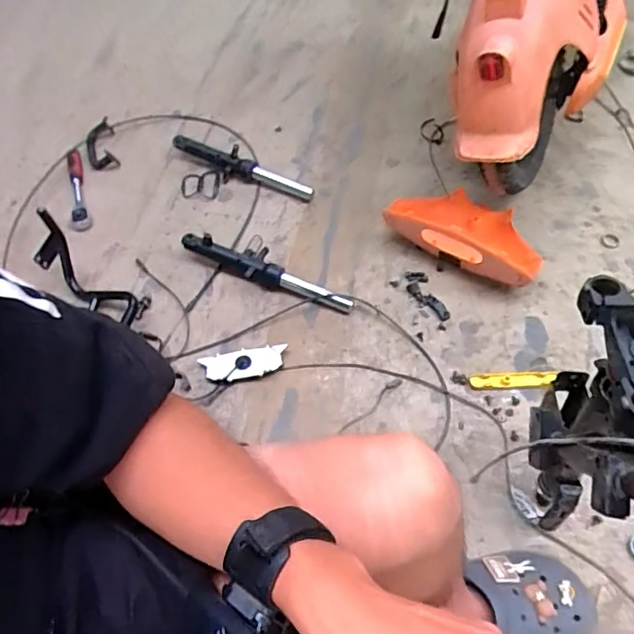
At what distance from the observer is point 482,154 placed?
825 mm

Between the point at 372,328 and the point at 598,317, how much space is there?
431 millimetres

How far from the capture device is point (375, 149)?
1074mm

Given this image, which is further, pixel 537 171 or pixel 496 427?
pixel 537 171

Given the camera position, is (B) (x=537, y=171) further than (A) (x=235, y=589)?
Yes

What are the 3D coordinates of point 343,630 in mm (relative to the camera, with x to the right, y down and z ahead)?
(13, 157, 259)

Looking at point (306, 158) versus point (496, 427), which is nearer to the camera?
point (496, 427)

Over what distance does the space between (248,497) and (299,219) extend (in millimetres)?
767

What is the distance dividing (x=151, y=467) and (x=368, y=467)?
5.62 inches

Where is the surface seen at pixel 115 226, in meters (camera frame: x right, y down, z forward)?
(-0.409, -0.184, 1.052)

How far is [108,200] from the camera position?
3.573 ft

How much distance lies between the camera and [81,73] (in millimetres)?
1193

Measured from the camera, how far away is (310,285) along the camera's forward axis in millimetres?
930

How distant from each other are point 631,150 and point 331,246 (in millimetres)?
706

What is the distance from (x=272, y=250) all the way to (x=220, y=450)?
2.239 ft

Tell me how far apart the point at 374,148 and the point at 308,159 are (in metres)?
0.14

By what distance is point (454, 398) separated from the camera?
0.85 metres

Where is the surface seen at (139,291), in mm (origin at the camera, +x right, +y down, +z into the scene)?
(-327, -46, 952)

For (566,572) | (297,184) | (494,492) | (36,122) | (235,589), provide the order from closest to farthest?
(235,589), (566,572), (494,492), (297,184), (36,122)

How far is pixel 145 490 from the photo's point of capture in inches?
13.23

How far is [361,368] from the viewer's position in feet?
2.88

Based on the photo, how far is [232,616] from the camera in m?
0.30

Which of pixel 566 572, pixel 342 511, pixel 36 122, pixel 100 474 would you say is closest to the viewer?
pixel 342 511
